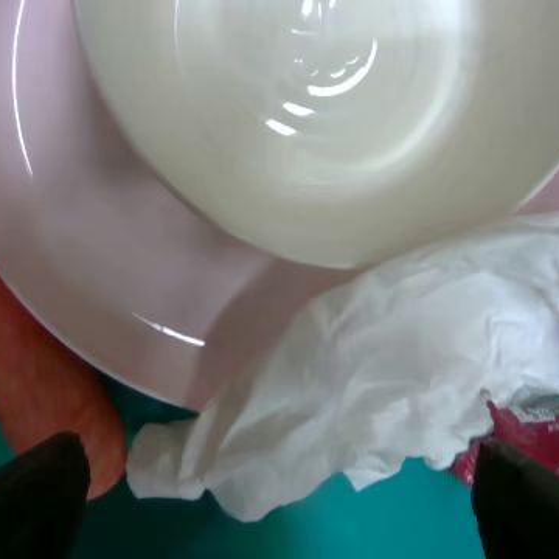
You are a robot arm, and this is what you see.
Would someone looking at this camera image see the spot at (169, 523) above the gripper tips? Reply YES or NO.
NO.
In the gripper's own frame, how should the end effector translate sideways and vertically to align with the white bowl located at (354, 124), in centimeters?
Right: 2.3 cm; up: 4.7 cm.
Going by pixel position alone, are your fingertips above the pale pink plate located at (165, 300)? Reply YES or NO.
NO.
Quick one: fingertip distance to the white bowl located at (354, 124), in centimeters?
10.2 cm.
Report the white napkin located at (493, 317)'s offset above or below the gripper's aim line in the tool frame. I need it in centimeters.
Up: 1.6 cm.
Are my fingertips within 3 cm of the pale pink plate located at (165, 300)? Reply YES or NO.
NO.
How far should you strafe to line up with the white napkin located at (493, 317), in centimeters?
Right: 4.7 cm.
